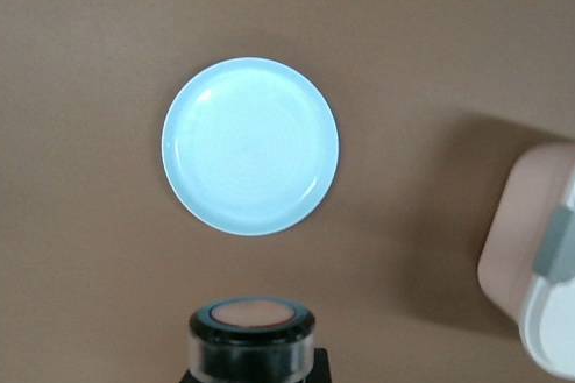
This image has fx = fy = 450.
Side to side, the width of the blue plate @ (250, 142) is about 185 mm.
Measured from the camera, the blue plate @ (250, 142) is 487 mm away.
